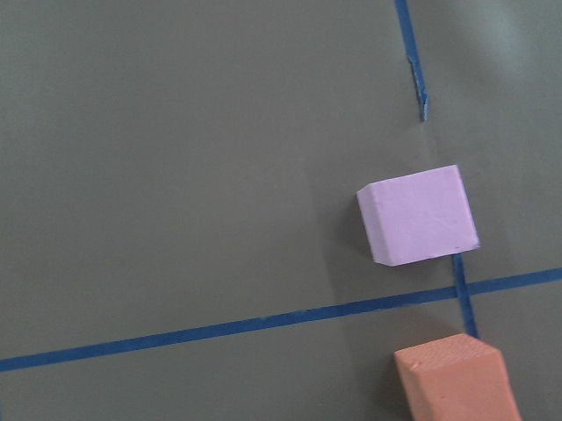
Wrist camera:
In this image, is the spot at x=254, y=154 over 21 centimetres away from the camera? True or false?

True.

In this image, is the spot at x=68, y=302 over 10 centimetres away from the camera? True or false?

True.

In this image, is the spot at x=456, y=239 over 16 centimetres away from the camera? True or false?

True.

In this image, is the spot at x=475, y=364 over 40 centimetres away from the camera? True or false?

False.

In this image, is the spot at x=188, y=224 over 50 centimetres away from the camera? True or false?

False.

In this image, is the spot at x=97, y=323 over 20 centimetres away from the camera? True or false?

True.

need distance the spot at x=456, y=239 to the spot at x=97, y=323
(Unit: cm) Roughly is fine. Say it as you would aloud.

Twenty-nine centimetres.

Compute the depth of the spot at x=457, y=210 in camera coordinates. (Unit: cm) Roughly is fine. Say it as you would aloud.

Twenty-eight centimetres.

